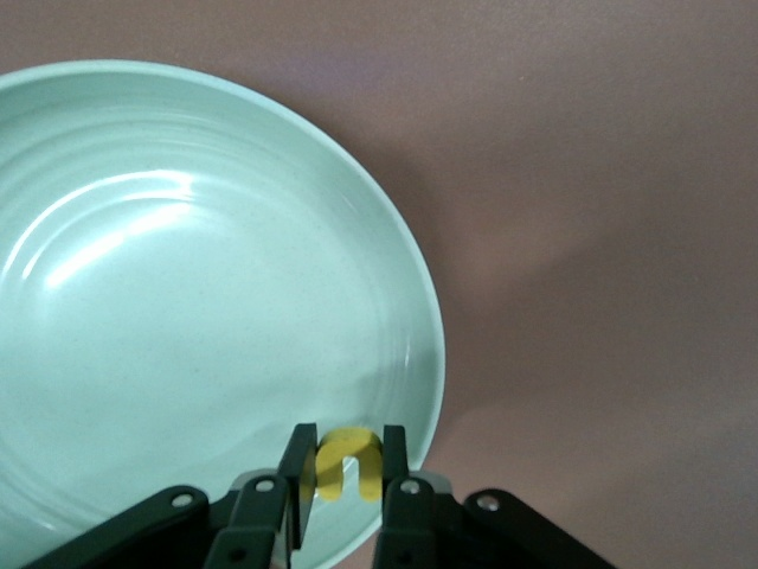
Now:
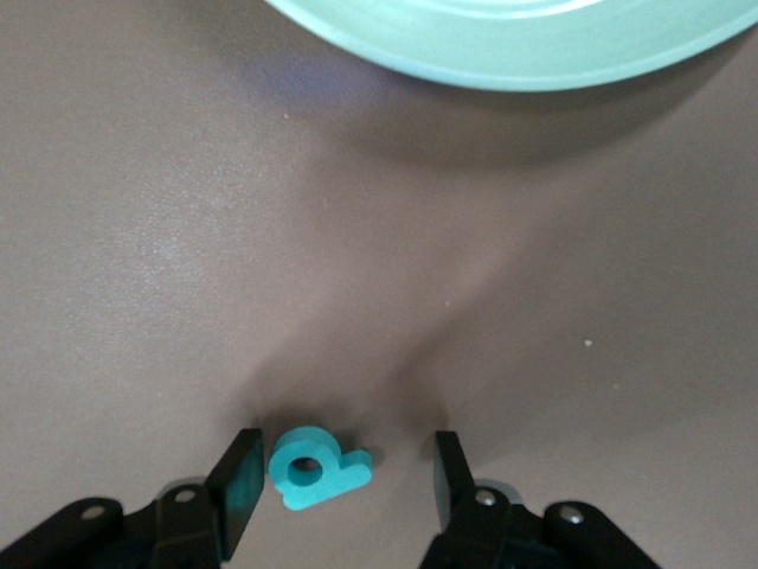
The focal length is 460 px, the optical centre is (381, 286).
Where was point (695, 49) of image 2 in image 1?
out of view
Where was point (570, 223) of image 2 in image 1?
out of view
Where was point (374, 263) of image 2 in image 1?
out of view
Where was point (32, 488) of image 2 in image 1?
out of view
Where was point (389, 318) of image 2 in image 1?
out of view
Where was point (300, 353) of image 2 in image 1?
out of view
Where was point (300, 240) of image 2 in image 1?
out of view
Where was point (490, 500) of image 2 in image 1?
on the gripper
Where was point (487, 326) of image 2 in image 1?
out of view
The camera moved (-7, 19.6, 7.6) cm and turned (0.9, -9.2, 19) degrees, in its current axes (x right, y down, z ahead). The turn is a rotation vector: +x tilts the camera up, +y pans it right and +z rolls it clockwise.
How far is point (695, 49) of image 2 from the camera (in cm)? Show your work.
Match in image 1: out of view, so can't triangulate
Depth by eye ≈ 10.4 cm
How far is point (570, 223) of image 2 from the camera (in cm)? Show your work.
Match in image 1: out of view, so can't triangulate
Depth by eye ≈ 14.0 cm
